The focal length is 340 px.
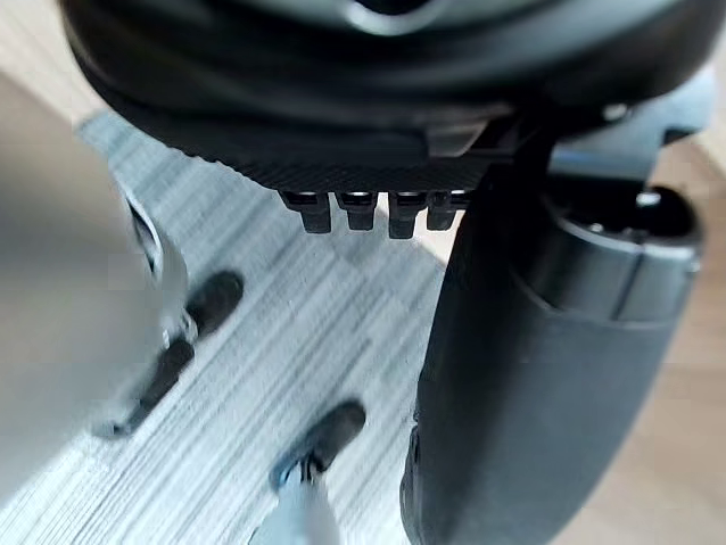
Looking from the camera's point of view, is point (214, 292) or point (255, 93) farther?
point (214, 292)

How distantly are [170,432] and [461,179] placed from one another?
63.8cm

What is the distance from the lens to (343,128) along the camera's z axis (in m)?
0.048

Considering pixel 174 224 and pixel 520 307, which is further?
pixel 174 224

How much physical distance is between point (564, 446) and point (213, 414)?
0.612 metres

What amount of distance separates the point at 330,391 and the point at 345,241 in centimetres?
27.7

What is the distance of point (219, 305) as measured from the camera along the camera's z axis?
56.0 cm

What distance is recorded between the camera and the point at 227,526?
54.1cm

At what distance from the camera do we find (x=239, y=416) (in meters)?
0.565

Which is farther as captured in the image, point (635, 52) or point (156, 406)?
point (156, 406)

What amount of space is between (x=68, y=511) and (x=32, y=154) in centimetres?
63.0

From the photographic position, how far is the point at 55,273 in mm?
143

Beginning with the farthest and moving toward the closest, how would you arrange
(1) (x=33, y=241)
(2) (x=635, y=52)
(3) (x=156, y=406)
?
(3) (x=156, y=406) → (1) (x=33, y=241) → (2) (x=635, y=52)

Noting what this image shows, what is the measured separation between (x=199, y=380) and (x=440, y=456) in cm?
58.9

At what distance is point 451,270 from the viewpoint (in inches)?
2.52

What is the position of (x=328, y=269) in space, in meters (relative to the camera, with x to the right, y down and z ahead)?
(-0.063, -0.006, 0.629)

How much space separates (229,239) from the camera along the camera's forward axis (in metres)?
0.596

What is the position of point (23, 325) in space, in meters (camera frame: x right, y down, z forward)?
(-0.128, 0.020, 0.131)

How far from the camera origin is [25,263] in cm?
13.0

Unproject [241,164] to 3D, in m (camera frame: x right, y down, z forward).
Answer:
(-0.023, -0.021, 0.068)

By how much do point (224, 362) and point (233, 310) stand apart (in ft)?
0.289

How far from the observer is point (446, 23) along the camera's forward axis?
3.8 cm

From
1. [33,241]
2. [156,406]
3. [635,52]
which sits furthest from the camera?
[156,406]
